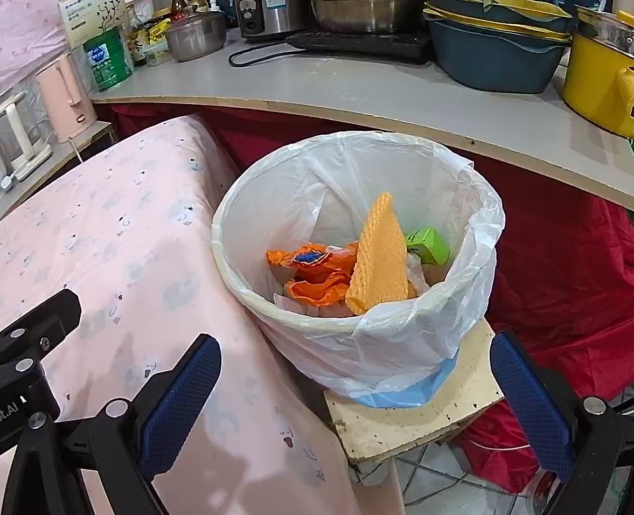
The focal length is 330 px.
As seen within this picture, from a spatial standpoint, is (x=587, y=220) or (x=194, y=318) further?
(x=587, y=220)

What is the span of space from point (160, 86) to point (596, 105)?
818mm

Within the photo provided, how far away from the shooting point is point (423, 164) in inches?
13.15

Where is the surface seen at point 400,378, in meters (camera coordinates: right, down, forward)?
(0.070, 0.106, 0.270)

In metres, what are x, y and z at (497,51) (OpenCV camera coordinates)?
(0.225, -0.266, 0.323)

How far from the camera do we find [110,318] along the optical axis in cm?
25.0

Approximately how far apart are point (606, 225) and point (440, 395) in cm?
33.6

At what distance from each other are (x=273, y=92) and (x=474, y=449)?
0.849 m

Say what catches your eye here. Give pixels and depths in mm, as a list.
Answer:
- curved grey countertop (354, 97): 396 mm

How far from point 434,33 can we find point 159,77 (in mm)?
662

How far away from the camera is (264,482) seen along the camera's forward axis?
0.156 m

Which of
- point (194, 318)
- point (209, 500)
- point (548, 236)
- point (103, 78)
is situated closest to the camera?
point (209, 500)

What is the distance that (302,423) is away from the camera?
0.705 feet

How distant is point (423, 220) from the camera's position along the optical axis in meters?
0.377

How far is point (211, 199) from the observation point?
374 millimetres

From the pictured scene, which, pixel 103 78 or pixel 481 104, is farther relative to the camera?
pixel 103 78

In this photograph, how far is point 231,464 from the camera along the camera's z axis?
0.537 feet

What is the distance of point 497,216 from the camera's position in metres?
0.234
